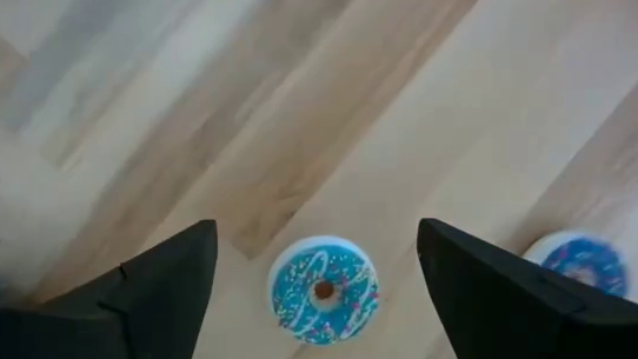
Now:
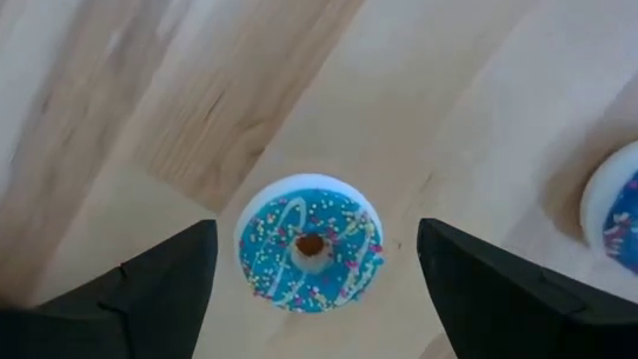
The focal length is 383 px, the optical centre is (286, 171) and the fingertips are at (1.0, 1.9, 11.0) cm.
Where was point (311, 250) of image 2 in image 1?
[323, 295]
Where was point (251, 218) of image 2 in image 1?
[285, 263]
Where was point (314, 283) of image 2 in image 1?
[326, 319]
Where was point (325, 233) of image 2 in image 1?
[338, 280]
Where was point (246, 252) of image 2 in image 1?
[279, 289]
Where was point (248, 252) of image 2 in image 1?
[281, 289]
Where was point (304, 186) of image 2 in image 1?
[326, 243]
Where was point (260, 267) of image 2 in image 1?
[288, 302]
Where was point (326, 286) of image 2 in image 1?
[335, 322]
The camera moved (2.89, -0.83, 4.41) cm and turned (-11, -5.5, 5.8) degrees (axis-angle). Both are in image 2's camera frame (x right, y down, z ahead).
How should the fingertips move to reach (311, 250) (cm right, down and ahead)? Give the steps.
In image 1: (323, 295)
Lens distortion: small
With the camera's turn undone = (323, 295) rotated by (11, 5.5, -5.8) degrees = (367, 213)
Parallax in x = 367 − 311 = 56 px
Pixels from centre = 367 − 286 = 81 px
Depth = (focal length × move right − pixels from centre × move ahead) ÷ parallax = (383 × 2.89 − 81 × 4.41) ÷ 56 = (1106.87 − 357.21) ÷ 56 = 749.66 ÷ 56 = 13.4 cm
Right of the camera = (x − centre x) × depth ÷ focal length = (311 − 286) × 13.4 ÷ 383 = 0.9 cm
Down from the camera = (y − centre y) × depth ÷ focal length = (250 − 171) × 13.4 ÷ 383 = 2.8 cm
From the fingertips = (right, down, depth) − fingertips = (0.9, 2.8, 13.4) − (1.0, 1.9, 11.0) = (-0.1, 0.9, 2.4) cm
Between the fingers? no
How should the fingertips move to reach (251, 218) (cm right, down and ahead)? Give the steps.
In image 1: (285, 263)
Lens distortion: small
With the camera's turn undone = (285, 263) rotated by (11, 5.5, -5.8) degrees = (327, 186)
Parallax in x = 327 − 251 = 76 px
Pixels from centre = 327 − 286 = 41 px
Depth = (focal length × move right − pixels from centre × move ahead) ÷ parallax = (383 × 2.89 − 41 × 4.41) ÷ 76 = (1106.87 − 180.81) ÷ 76 = 926.06 ÷ 76 = 12.2 cm
Right of the camera = (x − centre x) × depth ÷ focal length = (251 − 286) × 12.2 ÷ 383 = -1.1 cm
Down from the camera = (y − centre y) × depth ÷ focal length = (218 − 171) × 12.2 ÷ 383 = 1.5 cm
From the fingertips = (right, down, depth) − fingertips = (-1.1, 1.5, 12.2) − (1.0, 1.9, 11.0) = (-2.1, -0.4, 1.2) cm
Between the fingers? maybe
